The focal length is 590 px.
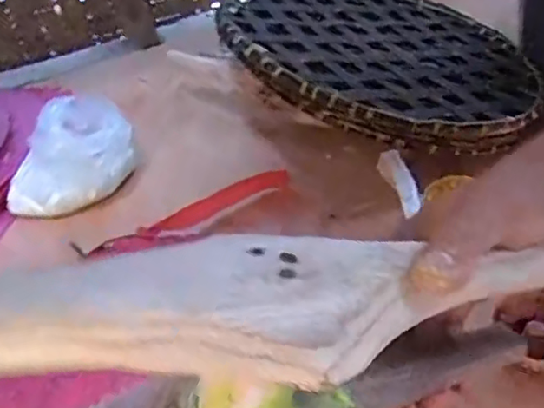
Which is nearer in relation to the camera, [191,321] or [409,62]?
[191,321]

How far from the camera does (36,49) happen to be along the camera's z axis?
97.8cm

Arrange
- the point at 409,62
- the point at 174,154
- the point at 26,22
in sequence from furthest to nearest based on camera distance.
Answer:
the point at 26,22
the point at 174,154
the point at 409,62

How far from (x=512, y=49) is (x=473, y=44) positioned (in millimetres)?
44

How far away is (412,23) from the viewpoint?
689 mm

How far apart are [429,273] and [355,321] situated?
3.3 centimetres

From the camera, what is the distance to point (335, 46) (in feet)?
1.964

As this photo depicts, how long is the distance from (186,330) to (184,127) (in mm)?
557

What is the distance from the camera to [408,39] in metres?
0.658

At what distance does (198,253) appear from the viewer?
191 mm

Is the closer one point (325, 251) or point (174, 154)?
point (325, 251)

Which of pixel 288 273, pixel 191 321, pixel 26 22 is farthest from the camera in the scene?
pixel 26 22

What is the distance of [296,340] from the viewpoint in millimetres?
172

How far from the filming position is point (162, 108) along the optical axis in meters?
0.725

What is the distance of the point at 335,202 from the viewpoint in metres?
0.563

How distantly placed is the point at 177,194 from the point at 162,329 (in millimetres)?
458

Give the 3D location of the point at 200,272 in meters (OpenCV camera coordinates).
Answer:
(-0.021, 0.021, 0.180)

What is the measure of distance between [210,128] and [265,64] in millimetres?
192

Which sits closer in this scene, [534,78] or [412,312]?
[412,312]

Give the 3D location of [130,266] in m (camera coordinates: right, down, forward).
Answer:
(-0.041, 0.018, 0.175)

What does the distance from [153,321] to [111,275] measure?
0.019m

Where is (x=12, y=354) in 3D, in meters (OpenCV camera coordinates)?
(-0.065, 0.038, 0.152)

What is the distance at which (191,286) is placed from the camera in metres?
0.173
